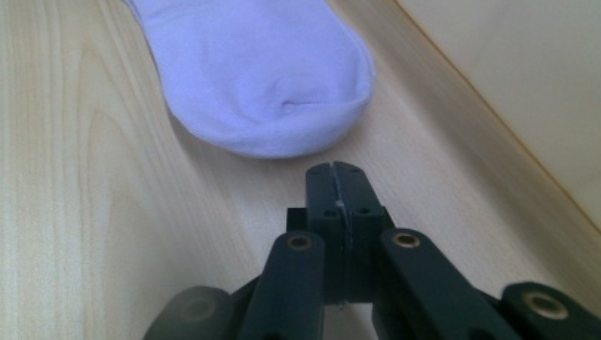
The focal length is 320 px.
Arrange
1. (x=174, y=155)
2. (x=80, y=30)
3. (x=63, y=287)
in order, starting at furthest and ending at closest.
(x=80, y=30) > (x=174, y=155) > (x=63, y=287)

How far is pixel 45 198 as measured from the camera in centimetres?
11.9

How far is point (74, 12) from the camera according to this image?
6.54 inches

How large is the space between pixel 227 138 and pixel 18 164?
91mm

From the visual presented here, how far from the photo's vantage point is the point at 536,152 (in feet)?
0.386

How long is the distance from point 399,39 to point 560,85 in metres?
0.073

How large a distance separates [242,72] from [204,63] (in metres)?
0.016

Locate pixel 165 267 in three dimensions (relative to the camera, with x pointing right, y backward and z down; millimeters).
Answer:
(-45, -107, 32)

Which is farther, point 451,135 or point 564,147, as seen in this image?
point 451,135

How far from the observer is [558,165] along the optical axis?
111mm

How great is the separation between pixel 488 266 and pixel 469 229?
0.013m

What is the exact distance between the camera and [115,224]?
11.4 cm

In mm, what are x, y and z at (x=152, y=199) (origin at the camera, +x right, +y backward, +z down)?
(-54, -118, 11)

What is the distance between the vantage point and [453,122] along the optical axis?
0.131 metres

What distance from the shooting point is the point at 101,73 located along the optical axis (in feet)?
0.482

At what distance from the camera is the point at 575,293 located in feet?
0.330

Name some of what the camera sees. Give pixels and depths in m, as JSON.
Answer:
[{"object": "sock", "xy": [257, 74], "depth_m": 0.134}]

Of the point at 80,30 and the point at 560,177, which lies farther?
the point at 80,30
